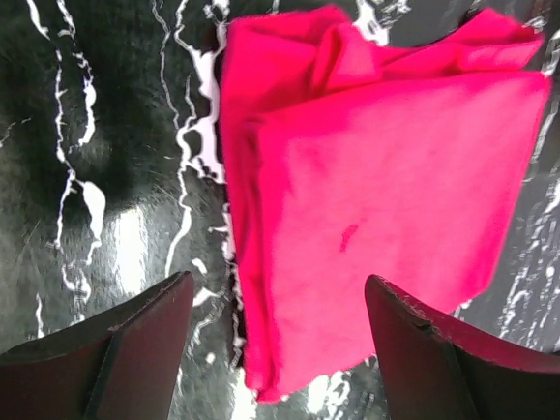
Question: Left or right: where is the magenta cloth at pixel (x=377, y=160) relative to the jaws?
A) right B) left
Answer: A

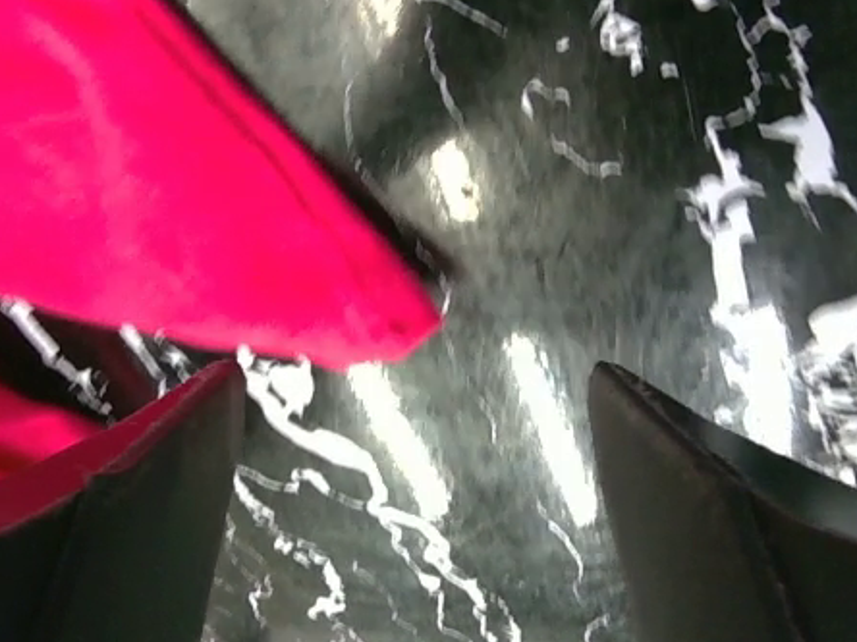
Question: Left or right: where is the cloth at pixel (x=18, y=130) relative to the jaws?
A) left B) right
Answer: A

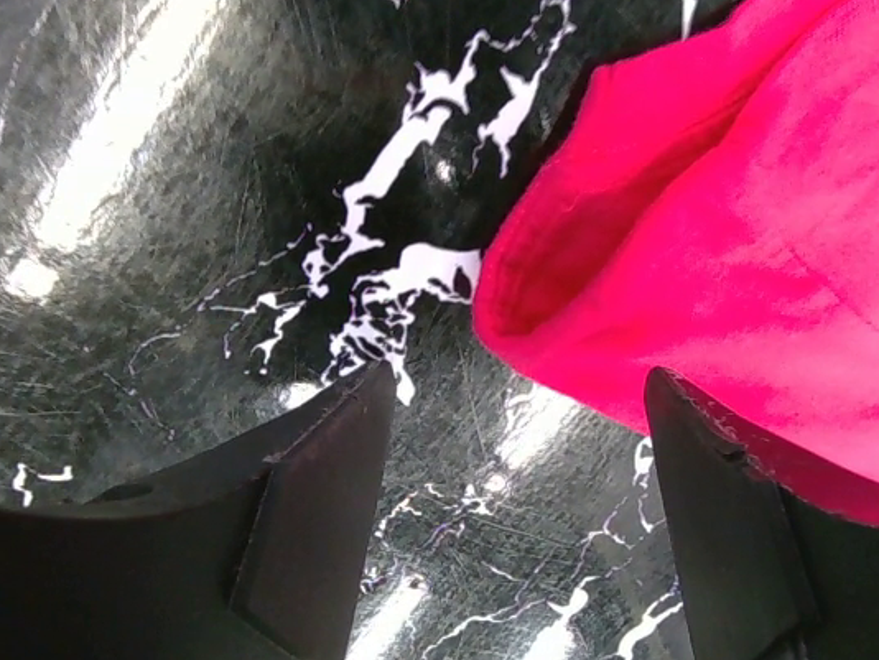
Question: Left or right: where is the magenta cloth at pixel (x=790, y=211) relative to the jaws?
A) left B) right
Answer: B

